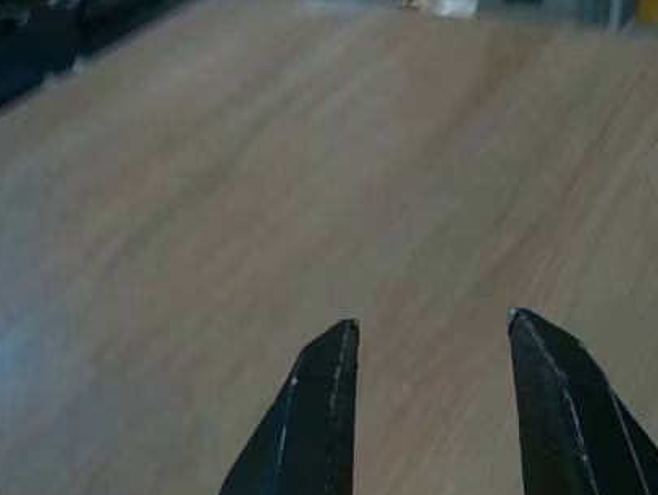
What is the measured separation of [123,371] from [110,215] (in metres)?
0.116

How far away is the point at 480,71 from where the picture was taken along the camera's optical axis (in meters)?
0.395

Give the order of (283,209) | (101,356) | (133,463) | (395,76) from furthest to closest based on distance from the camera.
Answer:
1. (395,76)
2. (283,209)
3. (101,356)
4. (133,463)

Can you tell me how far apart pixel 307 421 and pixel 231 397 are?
0.606 ft

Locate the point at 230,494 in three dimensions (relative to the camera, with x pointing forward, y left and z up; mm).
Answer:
(76, 11, -28)

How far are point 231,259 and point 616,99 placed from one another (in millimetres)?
218

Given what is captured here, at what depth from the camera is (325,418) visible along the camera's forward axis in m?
0.077

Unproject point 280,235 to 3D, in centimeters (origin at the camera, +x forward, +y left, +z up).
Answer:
(32.1, 2.3, 0.6)

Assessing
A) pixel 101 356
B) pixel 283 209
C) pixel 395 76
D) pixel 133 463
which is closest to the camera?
pixel 133 463

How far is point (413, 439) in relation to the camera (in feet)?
0.733

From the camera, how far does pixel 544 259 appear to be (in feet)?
0.888

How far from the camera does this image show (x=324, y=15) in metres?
0.512

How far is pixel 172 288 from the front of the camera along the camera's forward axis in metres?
0.309

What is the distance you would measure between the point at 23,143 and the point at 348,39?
0.229 meters

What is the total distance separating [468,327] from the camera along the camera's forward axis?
254 millimetres

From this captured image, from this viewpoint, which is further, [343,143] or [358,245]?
[343,143]

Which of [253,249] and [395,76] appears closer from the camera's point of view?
[253,249]

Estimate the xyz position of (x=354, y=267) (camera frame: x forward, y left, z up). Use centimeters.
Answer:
(29.3, -1.1, -0.9)

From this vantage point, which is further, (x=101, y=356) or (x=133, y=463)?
(x=101, y=356)

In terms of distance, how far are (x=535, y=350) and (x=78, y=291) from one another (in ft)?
0.895

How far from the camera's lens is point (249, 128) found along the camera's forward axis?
0.404m

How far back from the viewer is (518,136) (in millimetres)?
339

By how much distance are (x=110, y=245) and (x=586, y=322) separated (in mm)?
232
